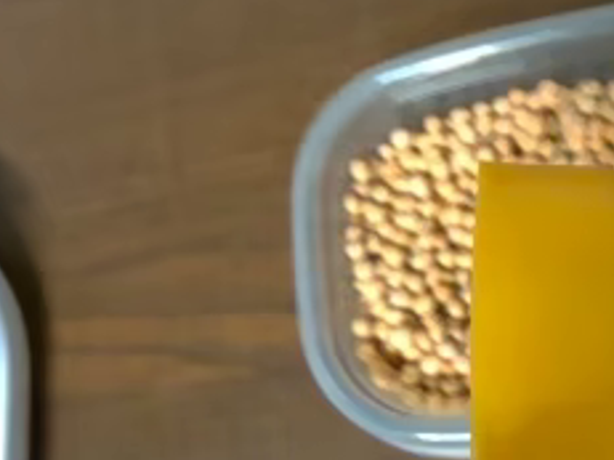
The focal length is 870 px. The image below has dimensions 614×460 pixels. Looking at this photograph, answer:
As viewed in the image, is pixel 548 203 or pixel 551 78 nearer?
pixel 548 203

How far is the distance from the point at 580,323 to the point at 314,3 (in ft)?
0.91

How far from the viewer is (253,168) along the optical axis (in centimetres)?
35.6

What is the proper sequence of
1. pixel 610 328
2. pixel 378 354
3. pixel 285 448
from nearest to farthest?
pixel 610 328 < pixel 378 354 < pixel 285 448

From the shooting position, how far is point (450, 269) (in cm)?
25.9

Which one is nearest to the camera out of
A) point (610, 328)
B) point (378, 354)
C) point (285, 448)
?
point (610, 328)

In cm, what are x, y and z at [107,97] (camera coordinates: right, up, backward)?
(-8.3, 5.7, -39.5)

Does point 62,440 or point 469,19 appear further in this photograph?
point 62,440

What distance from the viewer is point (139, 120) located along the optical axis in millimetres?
385

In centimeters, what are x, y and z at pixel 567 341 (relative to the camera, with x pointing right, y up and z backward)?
(3.4, -1.4, -10.8)

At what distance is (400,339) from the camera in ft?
0.83

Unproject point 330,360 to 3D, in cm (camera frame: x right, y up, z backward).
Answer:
(0.8, -3.7, -24.5)

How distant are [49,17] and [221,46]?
0.09m

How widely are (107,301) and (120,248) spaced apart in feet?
0.07

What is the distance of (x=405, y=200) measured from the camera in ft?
0.88

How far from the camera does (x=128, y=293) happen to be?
1.198 feet

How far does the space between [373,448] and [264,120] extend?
0.14 m

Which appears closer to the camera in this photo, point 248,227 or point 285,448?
point 285,448

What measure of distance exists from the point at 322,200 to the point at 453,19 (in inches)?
4.60

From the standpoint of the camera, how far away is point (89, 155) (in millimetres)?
391

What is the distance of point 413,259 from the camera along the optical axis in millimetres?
261

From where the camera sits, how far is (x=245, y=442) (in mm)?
328

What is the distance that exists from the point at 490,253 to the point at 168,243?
0.26 metres
